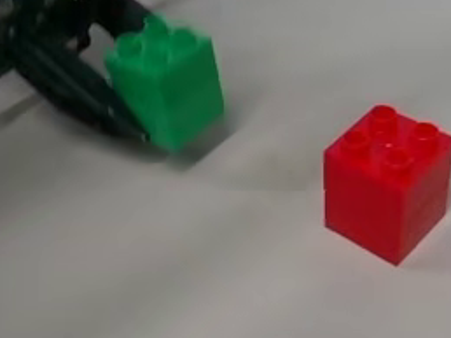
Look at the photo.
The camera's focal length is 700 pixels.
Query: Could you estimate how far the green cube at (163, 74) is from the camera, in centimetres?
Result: 24.8 cm
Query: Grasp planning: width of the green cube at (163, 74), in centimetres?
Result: 3.8 cm
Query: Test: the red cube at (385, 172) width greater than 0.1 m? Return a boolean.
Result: false
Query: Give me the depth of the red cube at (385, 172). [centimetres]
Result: 21.3 cm
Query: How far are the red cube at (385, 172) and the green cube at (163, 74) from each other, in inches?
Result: 3.3 in
